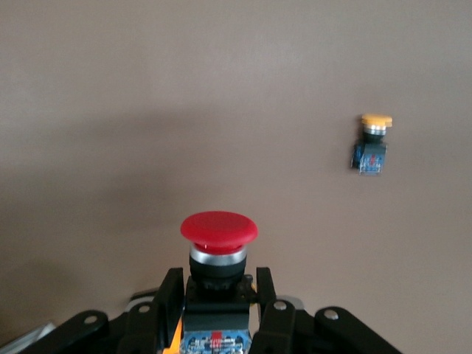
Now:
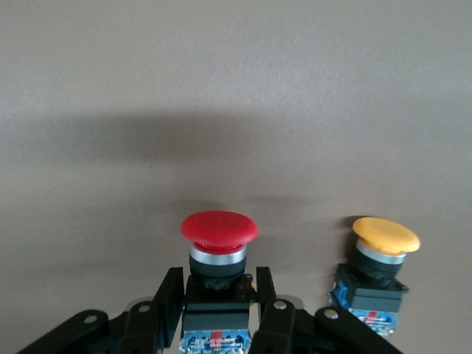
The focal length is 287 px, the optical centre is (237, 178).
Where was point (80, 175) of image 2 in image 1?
[235, 103]
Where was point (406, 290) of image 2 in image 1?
[388, 144]
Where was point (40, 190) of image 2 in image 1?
[217, 113]
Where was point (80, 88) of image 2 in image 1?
[236, 62]
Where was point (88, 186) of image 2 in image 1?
[239, 109]
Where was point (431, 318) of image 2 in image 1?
[402, 165]
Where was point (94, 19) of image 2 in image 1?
[244, 30]
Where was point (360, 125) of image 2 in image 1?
[363, 69]
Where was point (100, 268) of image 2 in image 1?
[244, 150]
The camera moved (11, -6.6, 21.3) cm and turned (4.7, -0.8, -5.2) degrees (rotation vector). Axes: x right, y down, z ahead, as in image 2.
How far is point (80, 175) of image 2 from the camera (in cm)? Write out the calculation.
In image 1: (235, 103)
Lens distortion: small
With the camera's turn undone = (235, 103) rotated by (-4.7, 0.8, 5.2) degrees = (245, 128)
Parallax in x = 245 − 80 = 165 px
Pixels from centre = 245 − 237 = 8 px
Depth = (focal length × move right − pixels from centre × move ahead) / parallax = (287 × 11 − 8 × 21.3) / 165 = (3157 − 170.4) / 165 = 2986.6 / 165 = 18.1 cm
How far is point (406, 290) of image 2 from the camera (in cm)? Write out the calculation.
In image 1: (388, 144)
Lens distortion: small
With the camera's turn undone = (388, 144) rotated by (-4.7, 0.8, 5.2) degrees = (394, 182)
Parallax in y = 182 − 290 = -108 px
Pixels from centre = 182 − 178 = 4 px
Depth = (focal length × move down − pixels from centre × move ahead) / parallax = (287 × (-6.6) − 4 × 21.3) / (-108) = (-1894.2 − 85.2) / (-108) = -1979.4 / (-108) = 18.3 cm
